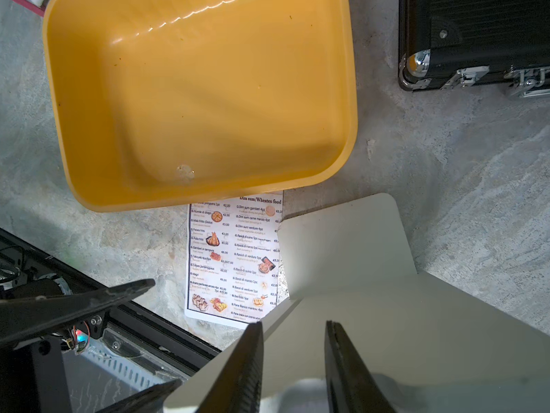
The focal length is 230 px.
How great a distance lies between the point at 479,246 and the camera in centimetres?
24.6

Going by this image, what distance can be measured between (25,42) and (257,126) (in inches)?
16.37

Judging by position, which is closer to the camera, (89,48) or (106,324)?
(89,48)

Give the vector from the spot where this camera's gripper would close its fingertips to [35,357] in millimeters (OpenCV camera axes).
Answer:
(-145, 32, 48)

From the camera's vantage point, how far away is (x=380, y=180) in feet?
0.880

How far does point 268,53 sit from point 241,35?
0.044 metres

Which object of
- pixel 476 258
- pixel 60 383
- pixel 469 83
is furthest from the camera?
pixel 476 258

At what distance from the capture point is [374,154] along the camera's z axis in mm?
268

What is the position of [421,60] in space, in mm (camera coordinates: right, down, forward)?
(131, -122, 198)

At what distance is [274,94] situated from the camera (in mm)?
291

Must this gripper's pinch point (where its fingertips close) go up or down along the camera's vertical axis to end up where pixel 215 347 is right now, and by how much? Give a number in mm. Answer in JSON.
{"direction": "down", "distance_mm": 144}

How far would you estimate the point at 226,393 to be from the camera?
0.062 metres

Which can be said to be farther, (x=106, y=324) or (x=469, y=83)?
(x=106, y=324)

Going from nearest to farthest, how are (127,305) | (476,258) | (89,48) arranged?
(476,258), (89,48), (127,305)

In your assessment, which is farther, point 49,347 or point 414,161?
point 414,161

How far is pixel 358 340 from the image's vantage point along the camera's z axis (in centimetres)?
12.8

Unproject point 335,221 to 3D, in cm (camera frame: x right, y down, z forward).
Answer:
(7.5, 1.7, 28.1)

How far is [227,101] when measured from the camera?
0.308 meters

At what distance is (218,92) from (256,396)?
0.313 meters

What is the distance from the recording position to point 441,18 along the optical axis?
0.187 m

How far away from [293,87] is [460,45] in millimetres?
166

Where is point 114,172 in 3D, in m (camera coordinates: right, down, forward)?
(-0.227, -0.045, 0.344)

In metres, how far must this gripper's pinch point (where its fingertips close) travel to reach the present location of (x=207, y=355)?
0.319

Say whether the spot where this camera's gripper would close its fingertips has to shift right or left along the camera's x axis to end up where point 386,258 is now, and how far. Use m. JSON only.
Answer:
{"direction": "right", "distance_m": 0.125}

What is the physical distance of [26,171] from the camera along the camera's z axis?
0.419m

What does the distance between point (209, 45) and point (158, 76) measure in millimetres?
85

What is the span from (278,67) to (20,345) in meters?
0.313
